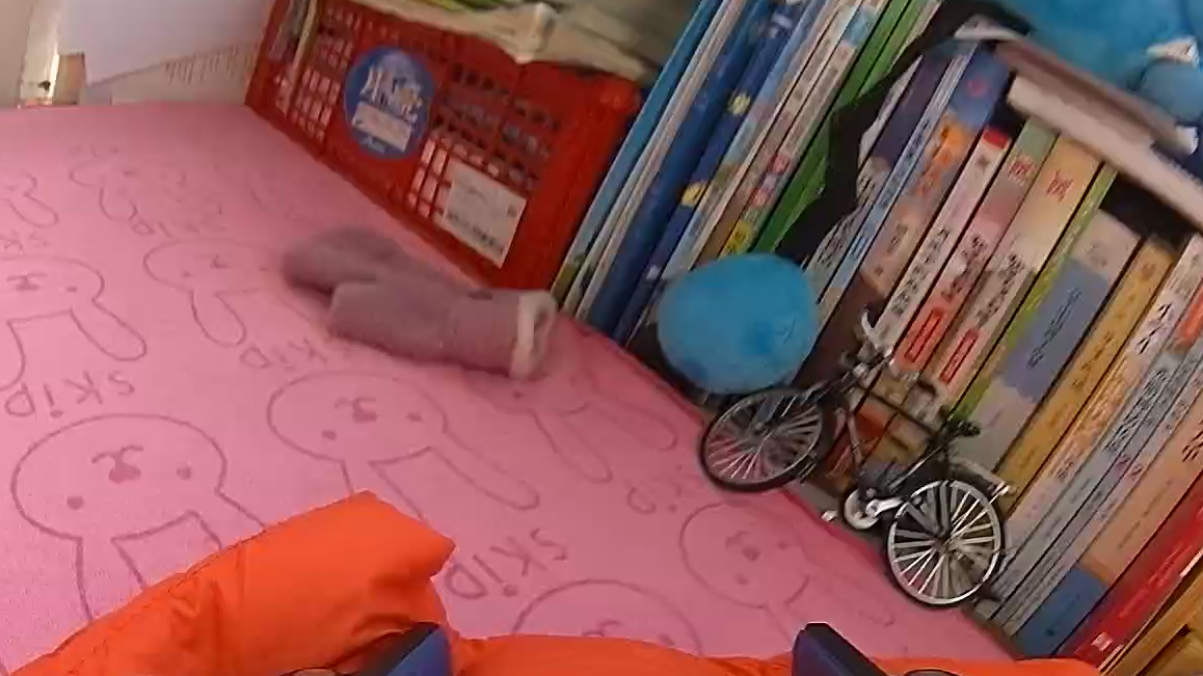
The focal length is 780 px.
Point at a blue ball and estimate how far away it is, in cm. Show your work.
Location: (739, 322)
Edges: (661, 346), (815, 302)
Span in the image = √((815 - 661)² + (346 - 302)²) = 160 px
Real span ≈ 7.7 cm
Depth = focal length · real span / span in the image = 780 · 7.7 / 160 = 37.5 cm
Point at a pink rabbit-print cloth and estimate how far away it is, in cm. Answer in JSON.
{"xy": [57, 379], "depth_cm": 22.7}
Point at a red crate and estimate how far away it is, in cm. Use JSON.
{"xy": [466, 139], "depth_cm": 43.3}
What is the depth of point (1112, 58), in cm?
28.4
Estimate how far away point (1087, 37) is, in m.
0.283
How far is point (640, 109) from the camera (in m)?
0.375
